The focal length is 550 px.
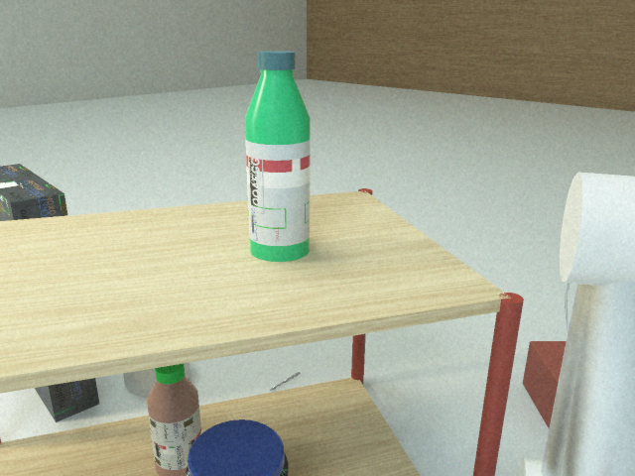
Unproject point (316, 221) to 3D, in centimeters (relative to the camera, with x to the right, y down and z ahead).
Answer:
(-0.2, -1.7, 57.6)

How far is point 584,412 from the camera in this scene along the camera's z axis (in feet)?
0.99

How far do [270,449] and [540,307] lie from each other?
2.300 feet

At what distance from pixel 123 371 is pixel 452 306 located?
0.763 feet

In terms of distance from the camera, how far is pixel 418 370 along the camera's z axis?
81.7 cm

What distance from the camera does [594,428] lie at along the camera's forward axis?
298 mm

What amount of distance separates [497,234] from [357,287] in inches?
39.34

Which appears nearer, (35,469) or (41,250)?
(41,250)

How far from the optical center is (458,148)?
2.26 metres

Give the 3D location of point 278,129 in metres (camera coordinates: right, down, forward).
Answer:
(-0.031, -0.086, 0.436)

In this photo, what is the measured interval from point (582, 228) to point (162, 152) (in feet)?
6.73

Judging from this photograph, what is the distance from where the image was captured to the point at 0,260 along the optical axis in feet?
1.56

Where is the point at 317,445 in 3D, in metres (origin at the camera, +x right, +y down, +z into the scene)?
(-0.001, 0.248, 0.655)

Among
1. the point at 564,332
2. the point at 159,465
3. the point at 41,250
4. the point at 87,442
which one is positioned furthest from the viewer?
the point at 564,332

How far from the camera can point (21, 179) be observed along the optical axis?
0.68 metres

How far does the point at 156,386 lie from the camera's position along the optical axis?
1.902 ft

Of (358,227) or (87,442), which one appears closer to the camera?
(358,227)

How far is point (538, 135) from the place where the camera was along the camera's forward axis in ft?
8.33

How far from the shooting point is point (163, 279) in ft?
1.46

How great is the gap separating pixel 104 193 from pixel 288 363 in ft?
3.43

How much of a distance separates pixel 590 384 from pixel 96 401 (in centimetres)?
63.9

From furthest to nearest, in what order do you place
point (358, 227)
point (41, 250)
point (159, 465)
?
point (159, 465)
point (358, 227)
point (41, 250)
